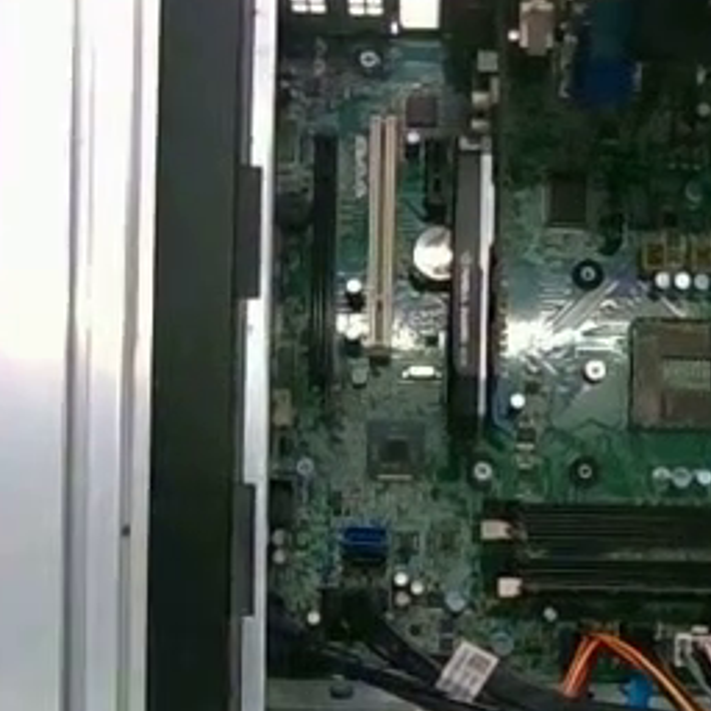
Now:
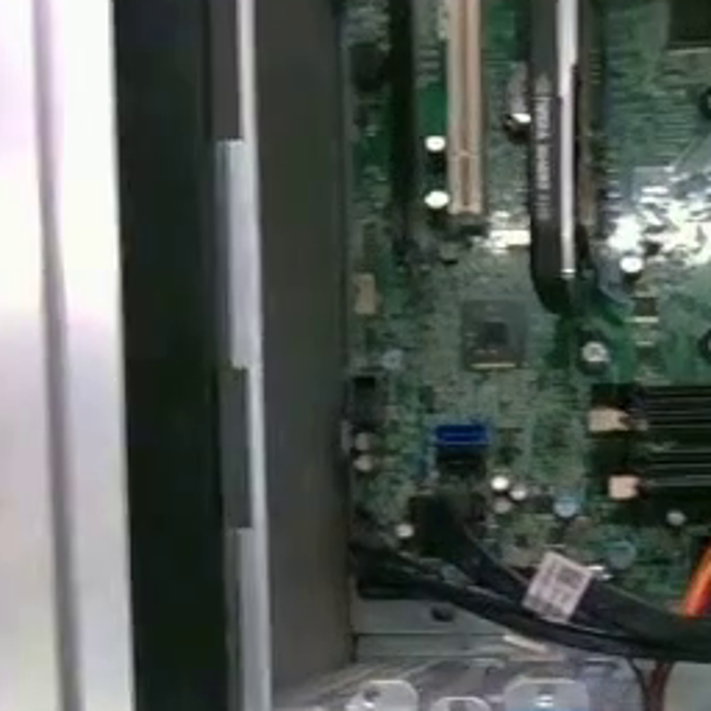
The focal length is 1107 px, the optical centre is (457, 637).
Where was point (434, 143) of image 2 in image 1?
[352, 285]
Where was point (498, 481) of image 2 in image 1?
[400, 578]
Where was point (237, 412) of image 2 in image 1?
[245, 518]
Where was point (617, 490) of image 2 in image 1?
[504, 589]
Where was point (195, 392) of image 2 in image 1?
[214, 501]
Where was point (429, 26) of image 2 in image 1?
[348, 185]
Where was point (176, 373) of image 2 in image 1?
[198, 484]
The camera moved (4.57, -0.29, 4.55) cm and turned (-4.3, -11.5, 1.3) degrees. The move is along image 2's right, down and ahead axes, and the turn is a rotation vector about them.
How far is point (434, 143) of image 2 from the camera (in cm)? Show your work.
Match in image 1: (352, 285)
Lens distortion: small
Without the rotation = (352, 285) rotated by (4.3, 11.5, -1.3) degrees = (566, 191)
Parallax in x = 566 - 434 = 132 px
Pixels from centre = 566 - 457 = 109 px
Depth = (focal length * move right - pixels from centre * move ahead) / parallax = (1107 * 4.57 - 109 * 4.55) / 132 = (5058.99 - 495.95) / 132 = 4563.04 / 132 = 34.6 cm
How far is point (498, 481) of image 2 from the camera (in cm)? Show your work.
Match in image 1: (400, 578)
Lens distortion: small
Without the rotation = (400, 578) rotated by (4.3, 11.5, -1.3) degrees = (622, 492)
Parallax in x = 622 - 498 = 124 px
Pixels from centre = 622 - 457 = 165 px
Depth = (focal length * move right - pixels from centre * move ahead) / parallax = (1107 * 4.57 - 165 * 4.55) / 124 = (5058.99 - 750.75) / 124 = 4308.24 / 124 = 34.7 cm
